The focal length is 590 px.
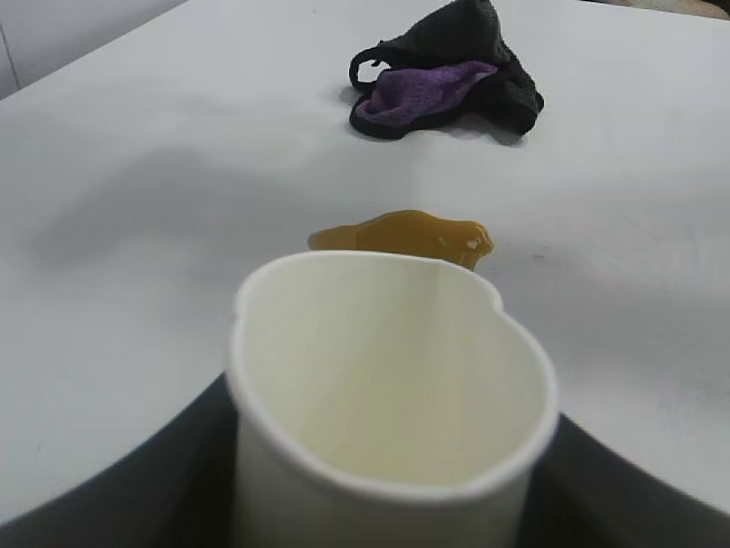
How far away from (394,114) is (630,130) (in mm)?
155

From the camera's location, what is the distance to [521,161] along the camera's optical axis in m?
0.332

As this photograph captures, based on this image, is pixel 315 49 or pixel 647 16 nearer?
pixel 315 49

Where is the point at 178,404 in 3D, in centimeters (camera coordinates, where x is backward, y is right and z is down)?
(-18.4, -6.0, 4.5)

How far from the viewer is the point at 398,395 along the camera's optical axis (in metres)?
0.137

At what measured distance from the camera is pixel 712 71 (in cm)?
45.7

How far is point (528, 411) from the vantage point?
9.5cm

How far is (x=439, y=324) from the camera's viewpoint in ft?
0.422

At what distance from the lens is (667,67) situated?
45.5cm

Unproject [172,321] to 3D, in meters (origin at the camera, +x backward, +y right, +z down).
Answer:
(-0.214, -0.072, 0.023)

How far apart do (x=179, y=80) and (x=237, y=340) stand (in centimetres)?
32.3

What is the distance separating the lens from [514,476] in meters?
0.092

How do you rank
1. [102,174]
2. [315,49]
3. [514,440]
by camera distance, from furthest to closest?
1. [315,49]
2. [102,174]
3. [514,440]

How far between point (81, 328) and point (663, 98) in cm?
38.9

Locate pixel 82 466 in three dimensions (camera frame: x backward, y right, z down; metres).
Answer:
(-0.165, -0.080, 0.058)

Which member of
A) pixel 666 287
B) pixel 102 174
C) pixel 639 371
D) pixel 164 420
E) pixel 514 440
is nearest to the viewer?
pixel 514 440

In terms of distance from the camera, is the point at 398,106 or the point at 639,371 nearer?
the point at 639,371

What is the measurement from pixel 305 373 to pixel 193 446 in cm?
4.3

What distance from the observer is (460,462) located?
0.415 feet

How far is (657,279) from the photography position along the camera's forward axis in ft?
0.844

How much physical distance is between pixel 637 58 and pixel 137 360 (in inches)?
17.20

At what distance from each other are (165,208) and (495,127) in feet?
0.647

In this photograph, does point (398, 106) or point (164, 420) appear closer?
point (164, 420)
